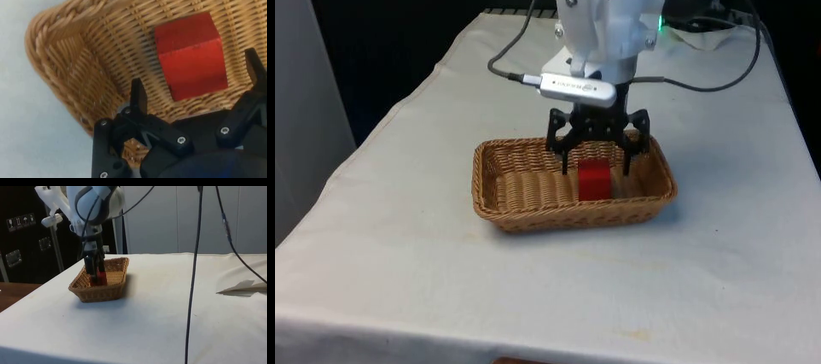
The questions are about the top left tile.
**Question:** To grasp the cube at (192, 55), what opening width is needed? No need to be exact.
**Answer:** Roughly 48 mm.

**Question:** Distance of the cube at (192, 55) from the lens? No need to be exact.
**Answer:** Roughly 225 mm.

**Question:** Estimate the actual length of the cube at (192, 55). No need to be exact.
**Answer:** Roughly 70 mm.

